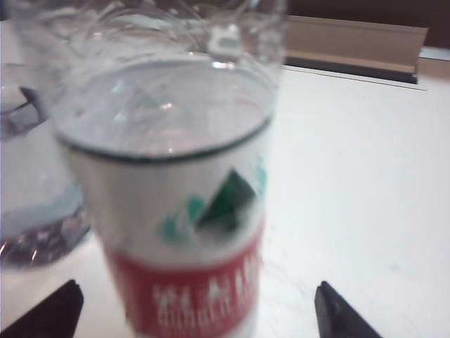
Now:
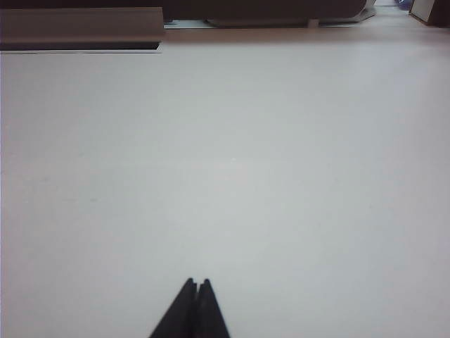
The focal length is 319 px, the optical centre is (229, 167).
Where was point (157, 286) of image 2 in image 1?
out of view
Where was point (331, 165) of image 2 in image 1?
out of view
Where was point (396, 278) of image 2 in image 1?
out of view
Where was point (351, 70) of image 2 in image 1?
out of view
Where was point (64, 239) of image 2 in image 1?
out of view
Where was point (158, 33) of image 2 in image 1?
[407, 62]
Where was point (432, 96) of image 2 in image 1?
out of view
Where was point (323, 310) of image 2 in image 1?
out of view
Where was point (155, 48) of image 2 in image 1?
[414, 82]
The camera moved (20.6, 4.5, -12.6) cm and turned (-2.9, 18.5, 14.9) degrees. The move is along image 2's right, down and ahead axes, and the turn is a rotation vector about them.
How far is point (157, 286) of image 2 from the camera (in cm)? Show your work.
Same point in image 1: out of view, so can't triangulate
Depth by eye: about 22.2 cm
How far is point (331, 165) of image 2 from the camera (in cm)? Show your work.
Same point in image 1: out of view, so can't triangulate
Depth by eye: about 32.5 cm
